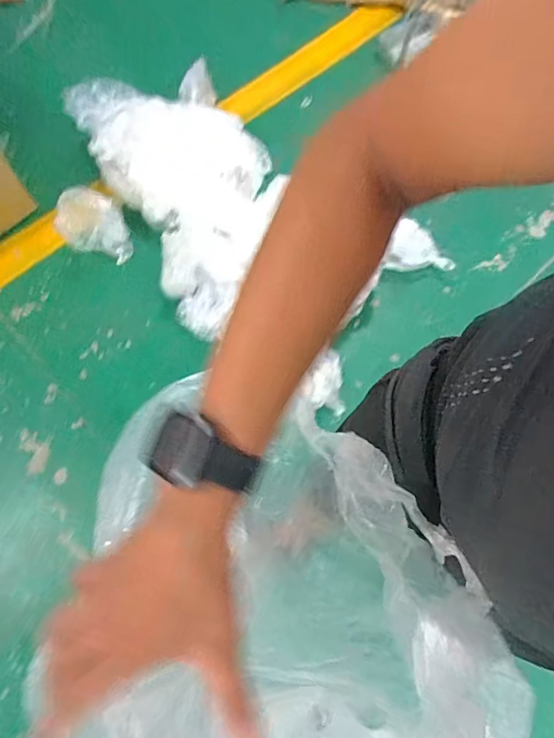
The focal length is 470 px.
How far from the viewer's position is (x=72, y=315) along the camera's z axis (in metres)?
1.40

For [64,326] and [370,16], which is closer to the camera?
[64,326]

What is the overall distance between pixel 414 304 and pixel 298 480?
90.8 cm

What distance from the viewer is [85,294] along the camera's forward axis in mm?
1428

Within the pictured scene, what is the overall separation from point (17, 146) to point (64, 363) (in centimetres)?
137.0

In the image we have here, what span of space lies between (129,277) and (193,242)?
26.9cm

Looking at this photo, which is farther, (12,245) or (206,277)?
(12,245)

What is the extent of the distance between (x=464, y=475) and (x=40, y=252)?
1.56 metres

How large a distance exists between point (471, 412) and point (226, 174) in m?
1.30

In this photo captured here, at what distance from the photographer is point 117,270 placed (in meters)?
1.47

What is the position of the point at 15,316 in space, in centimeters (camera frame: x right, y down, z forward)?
(-76.9, -15.6, 138.8)

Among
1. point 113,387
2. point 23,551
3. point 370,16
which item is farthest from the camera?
point 370,16

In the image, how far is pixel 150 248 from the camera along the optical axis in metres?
1.49

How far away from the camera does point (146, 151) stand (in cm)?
133.7

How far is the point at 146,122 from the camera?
1.30 m

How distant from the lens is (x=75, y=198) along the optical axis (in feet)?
4.26

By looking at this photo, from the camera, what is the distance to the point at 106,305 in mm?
1419

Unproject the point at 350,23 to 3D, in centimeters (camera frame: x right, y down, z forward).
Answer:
(27.1, -126.7, 172.3)

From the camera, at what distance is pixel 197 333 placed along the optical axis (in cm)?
138.4

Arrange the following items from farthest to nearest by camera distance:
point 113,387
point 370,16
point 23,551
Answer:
point 370,16 → point 113,387 → point 23,551

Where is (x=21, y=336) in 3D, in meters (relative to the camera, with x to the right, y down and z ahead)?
(-0.747, -0.094, 1.376)

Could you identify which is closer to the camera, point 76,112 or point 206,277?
point 206,277

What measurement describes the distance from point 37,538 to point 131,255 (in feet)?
2.77
